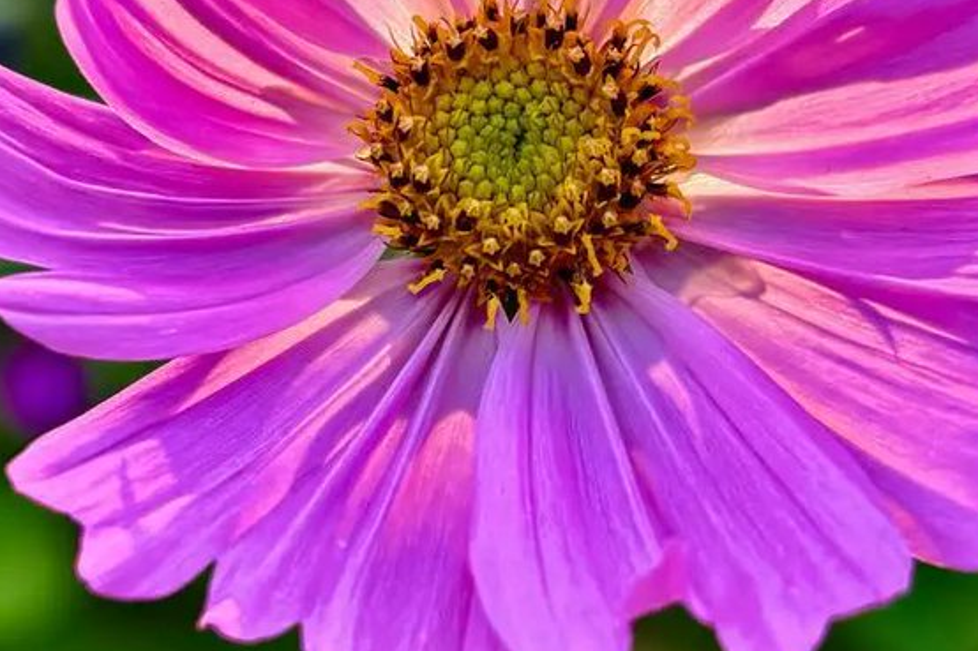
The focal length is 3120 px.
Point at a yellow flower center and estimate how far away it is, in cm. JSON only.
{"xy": [523, 150], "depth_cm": 19.0}
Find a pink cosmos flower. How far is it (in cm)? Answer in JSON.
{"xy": [569, 143], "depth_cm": 18.8}
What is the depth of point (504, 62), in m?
0.192
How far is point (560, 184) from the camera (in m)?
0.188
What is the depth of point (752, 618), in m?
0.165
